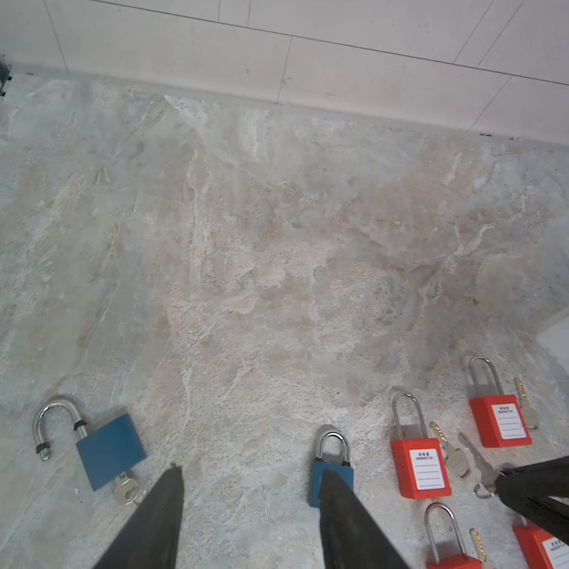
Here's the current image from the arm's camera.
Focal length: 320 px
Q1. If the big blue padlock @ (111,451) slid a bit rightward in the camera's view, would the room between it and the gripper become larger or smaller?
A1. Smaller.

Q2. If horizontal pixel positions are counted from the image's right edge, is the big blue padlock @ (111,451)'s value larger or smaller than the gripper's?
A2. Larger.

